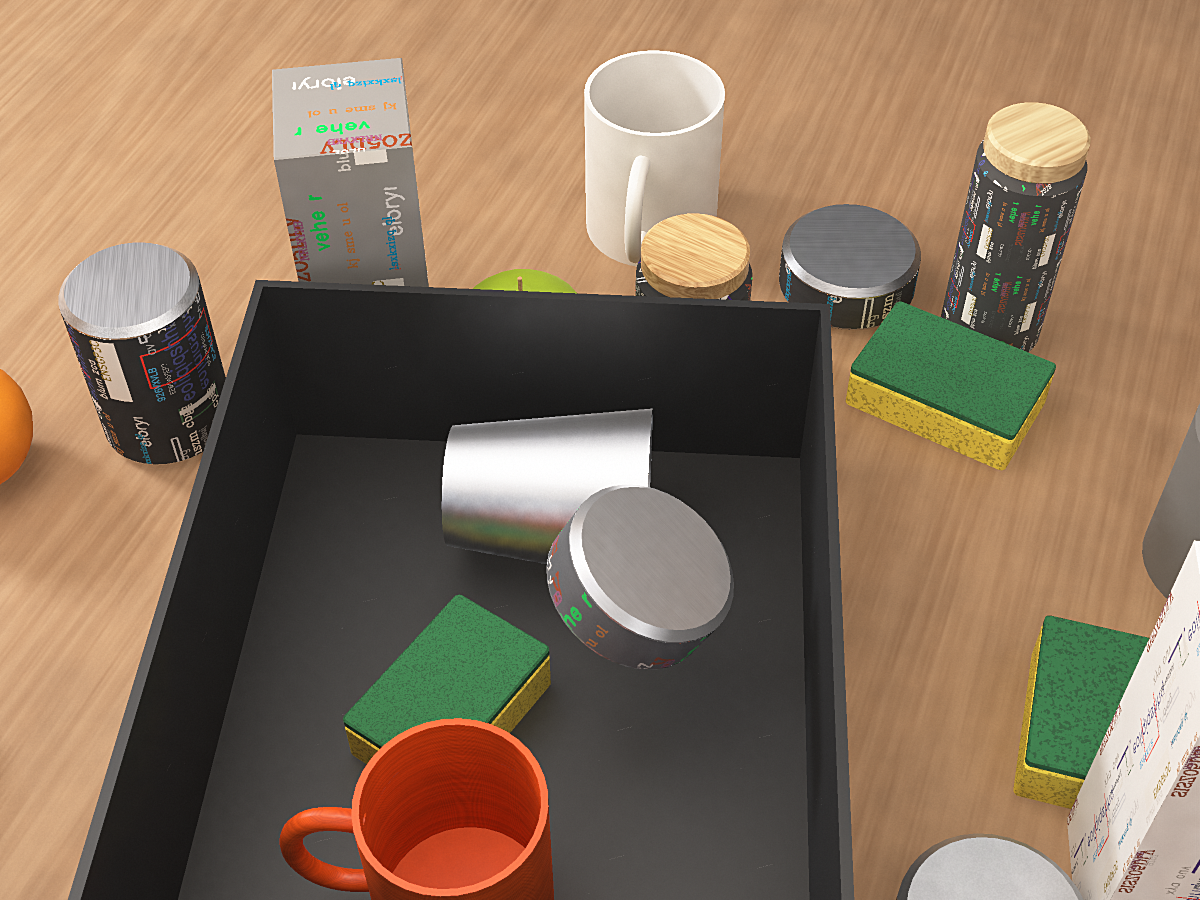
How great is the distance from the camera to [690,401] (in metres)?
0.873

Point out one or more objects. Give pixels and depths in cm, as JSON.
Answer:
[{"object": "can", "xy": [850, 263], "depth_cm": 96.2}, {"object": "jar", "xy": [1017, 222], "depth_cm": 86.7}]

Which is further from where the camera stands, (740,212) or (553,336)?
(740,212)

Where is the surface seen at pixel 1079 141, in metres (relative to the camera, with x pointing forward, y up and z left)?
(0.850, 0.166, -0.257)

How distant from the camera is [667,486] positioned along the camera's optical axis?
88.9cm

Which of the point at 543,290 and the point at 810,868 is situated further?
the point at 543,290

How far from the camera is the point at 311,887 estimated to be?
28.87 inches

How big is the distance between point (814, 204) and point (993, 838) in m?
0.479

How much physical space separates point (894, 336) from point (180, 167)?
1.640 feet

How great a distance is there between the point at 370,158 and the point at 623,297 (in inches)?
5.77

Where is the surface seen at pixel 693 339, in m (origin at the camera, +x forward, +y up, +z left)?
(0.836, 0.058, -0.049)

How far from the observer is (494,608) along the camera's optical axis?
32.90 inches

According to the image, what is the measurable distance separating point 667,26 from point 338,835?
684mm

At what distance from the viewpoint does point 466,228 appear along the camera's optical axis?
1037mm

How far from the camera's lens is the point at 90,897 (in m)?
0.616

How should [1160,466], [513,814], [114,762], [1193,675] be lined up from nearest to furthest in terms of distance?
1. [1193,675]
2. [114,762]
3. [513,814]
4. [1160,466]

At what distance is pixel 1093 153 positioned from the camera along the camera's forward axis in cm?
108.5

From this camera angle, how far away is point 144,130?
1.106 meters
